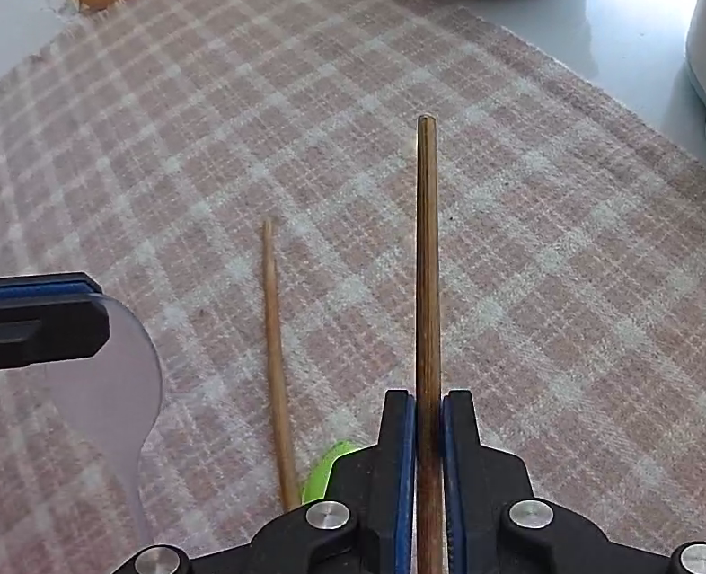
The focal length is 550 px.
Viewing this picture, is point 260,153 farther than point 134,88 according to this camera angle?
No

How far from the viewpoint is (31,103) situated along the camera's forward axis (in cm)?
41.3

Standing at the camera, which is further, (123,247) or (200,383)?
(123,247)

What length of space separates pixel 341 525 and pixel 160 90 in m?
0.368

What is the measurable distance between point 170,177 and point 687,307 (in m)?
0.291

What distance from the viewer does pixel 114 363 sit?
153 millimetres

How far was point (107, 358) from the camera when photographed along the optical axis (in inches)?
5.96

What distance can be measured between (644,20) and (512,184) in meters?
0.193

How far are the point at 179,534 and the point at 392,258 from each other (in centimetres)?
16.0

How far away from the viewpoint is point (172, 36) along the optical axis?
408 mm

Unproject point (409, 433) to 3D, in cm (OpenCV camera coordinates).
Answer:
(1.1, 2.9, 10.6)

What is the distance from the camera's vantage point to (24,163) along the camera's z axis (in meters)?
0.369

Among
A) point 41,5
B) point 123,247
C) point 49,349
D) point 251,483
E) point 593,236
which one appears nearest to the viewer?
point 49,349

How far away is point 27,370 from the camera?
0.273 m

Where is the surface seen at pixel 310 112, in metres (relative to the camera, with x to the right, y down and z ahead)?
(-0.027, -0.104, 0.322)

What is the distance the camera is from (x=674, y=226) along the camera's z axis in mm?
235

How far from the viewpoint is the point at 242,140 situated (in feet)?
1.056

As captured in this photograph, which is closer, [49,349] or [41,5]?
[49,349]

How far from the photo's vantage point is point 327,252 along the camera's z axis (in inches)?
10.59

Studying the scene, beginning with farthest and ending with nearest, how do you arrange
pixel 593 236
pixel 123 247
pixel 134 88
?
pixel 134 88, pixel 123 247, pixel 593 236

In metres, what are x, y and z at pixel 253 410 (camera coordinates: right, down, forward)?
(-0.044, 0.054, 0.237)

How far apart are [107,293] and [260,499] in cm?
14.6

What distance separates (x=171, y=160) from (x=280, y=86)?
8.5cm
